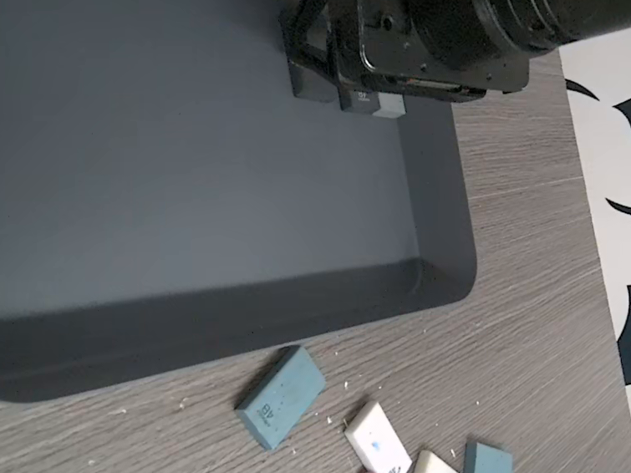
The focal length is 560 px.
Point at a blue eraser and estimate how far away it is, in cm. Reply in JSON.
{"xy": [271, 414], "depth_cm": 26.9}
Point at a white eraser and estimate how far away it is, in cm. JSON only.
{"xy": [371, 434], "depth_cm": 31.9}
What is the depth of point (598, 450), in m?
0.55
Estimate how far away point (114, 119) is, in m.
0.24
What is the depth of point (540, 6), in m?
0.17
